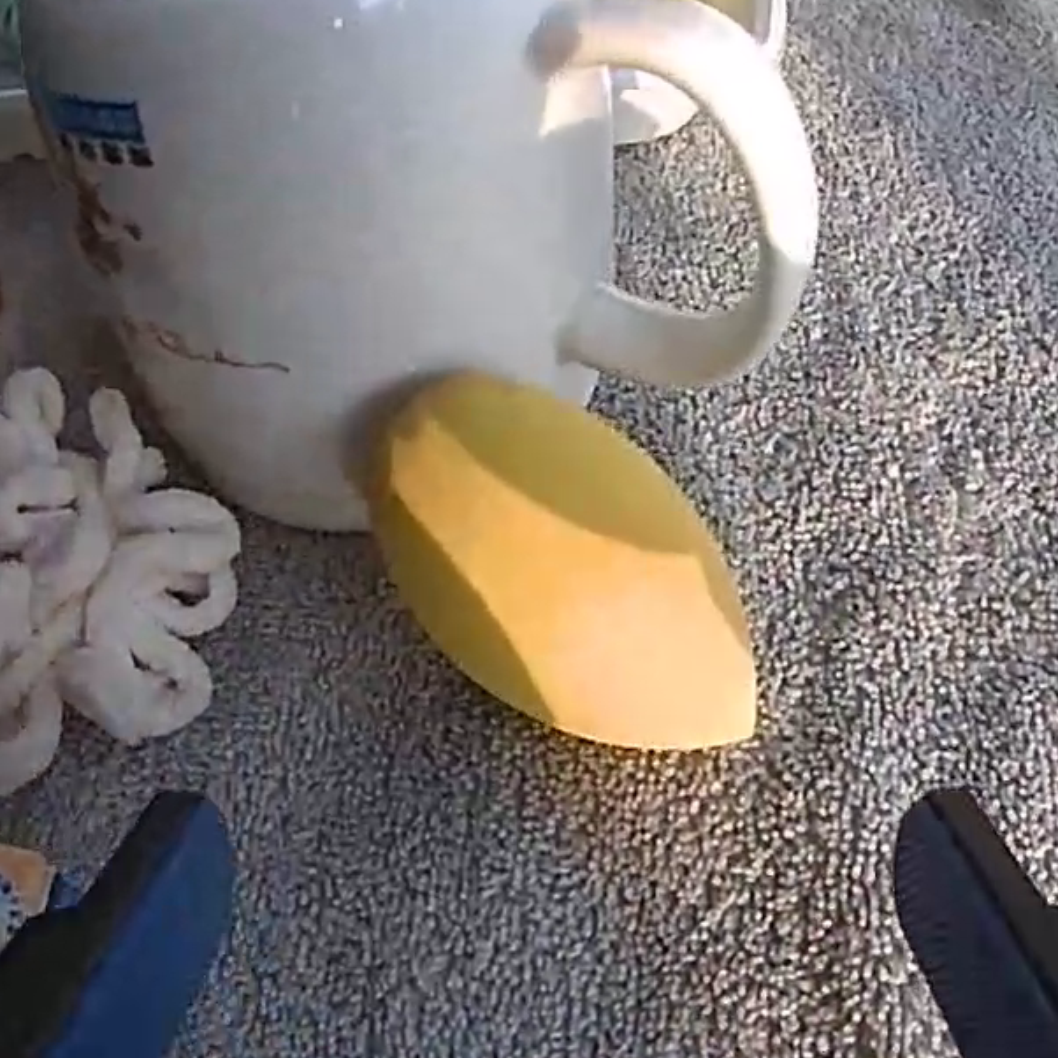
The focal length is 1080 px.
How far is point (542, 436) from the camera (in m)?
0.14
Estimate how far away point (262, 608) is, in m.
0.17
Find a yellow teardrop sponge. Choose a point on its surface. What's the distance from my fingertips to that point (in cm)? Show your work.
Where the fingertips would meet: at (567, 820), depth: about 12.9 cm
Yellow teardrop sponge: at (540, 543), depth: about 13.7 cm
Ahead = object depth - fingertip depth = 13.7 - 12.9 = 0.8 cm
Right of the fingertips: about -0.3 cm
Down from the fingertips: about -3.4 cm
Distance = sqrt(ahead^2 + right^2 + down^2) = sqrt(0.8^2 + (-0.3)^2 + (-3.4)^2) = 3.5 cm
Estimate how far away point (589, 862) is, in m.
0.14
